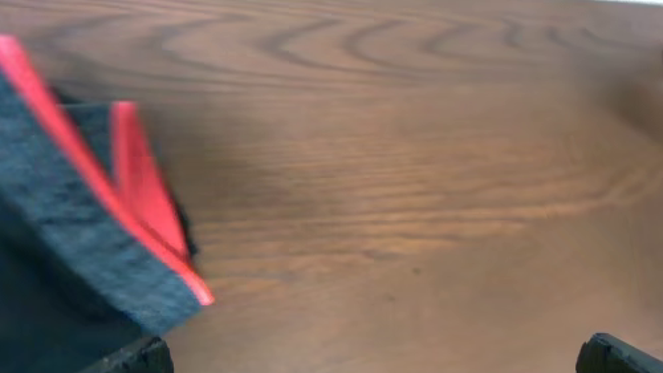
- the waistband garment at pixel column 69, row 232 side relative to gripper (left/right): left
- fingers to the waistband garment at pixel column 69, row 232 forward along the approach axis: 135 millimetres
